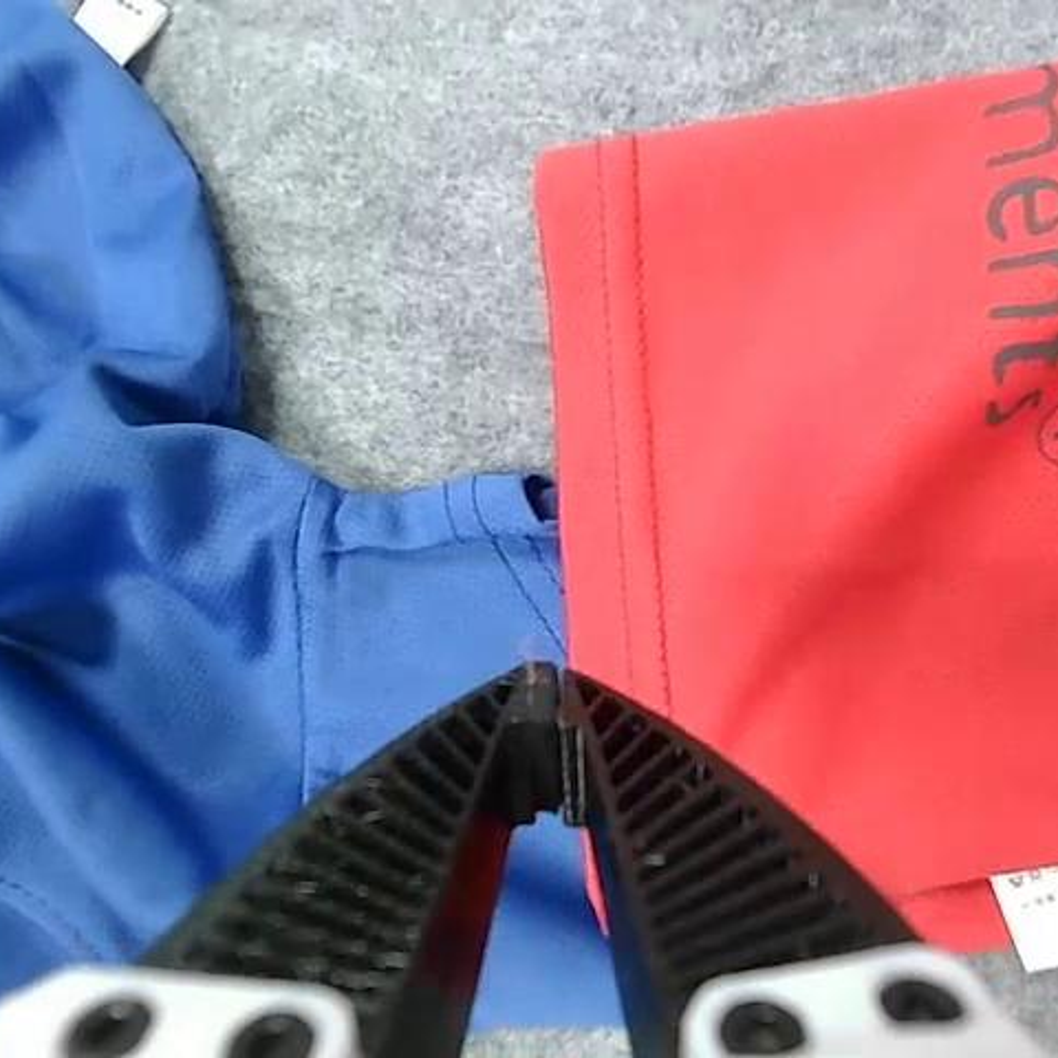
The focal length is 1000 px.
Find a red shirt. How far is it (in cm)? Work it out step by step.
Location: (902, 444)
Opposite edges: (925, 86), (987, 947)
Size in pixels = √((987 − 925)² + (947 − 86)²) = 863 px
Physical size ≈ 14.8 cm
Distance from the camera = focal length × physical size ÷ size in pixels = 1000 × 14.8 ÷ 863 = 17.1 cm
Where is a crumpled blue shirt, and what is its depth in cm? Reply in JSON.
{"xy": [87, 552], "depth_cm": 18.3}
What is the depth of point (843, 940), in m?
0.08
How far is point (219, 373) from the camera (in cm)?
18.9
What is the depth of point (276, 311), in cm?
20.2
